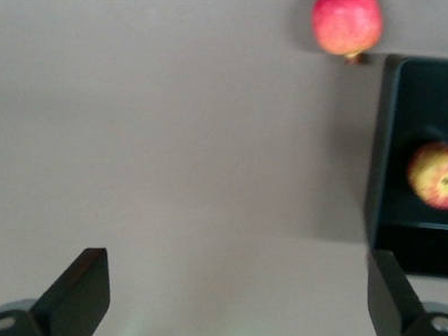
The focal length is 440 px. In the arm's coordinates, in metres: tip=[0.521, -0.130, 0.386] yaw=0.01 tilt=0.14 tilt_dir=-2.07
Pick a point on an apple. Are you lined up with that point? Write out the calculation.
Apple: pixel (440, 172)
Going straight down, the gripper lands at: (278, 90)
Error right in the picture ≈ 0.181 m
Error up in the picture ≈ -0.083 m
Picture right, in the arm's axes = (cos(yaw), sin(yaw)) = (cos(0.01), sin(0.01)) = (1.000, 0.010)
Picture up, in the arm's axes = (-sin(yaw), cos(yaw)) = (-0.010, 1.000)
Move = error right * picture right + error up * picture up = 0.181 * (1.000, 0.010) + (-0.083) * (-0.010, 1.000) = (0.182, -0.081) m
New position = tip + move = (0.521, -0.130) + (0.182, -0.081) = (0.703, -0.211) m
Length of the move = sqrt(0.182^2 + (-0.081)^2) = 0.199 m
Lined up (within 0.02 m)? 0.199 >= 0.02, so no
